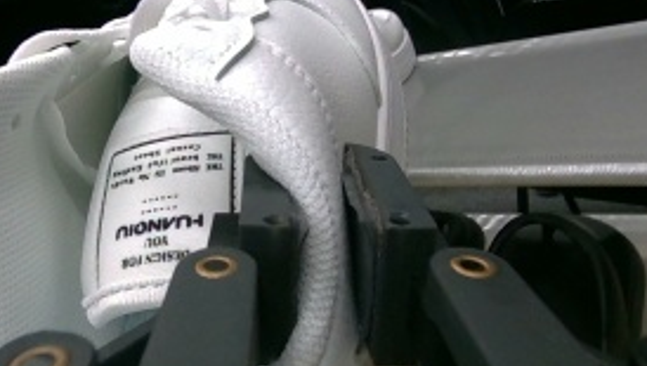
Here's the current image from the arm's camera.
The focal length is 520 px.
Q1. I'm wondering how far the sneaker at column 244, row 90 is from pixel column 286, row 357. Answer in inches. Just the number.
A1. 1.8

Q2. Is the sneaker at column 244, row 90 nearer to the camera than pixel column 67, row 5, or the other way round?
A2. sneaker at column 244, row 90

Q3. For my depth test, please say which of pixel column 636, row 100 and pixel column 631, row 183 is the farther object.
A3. pixel column 636, row 100

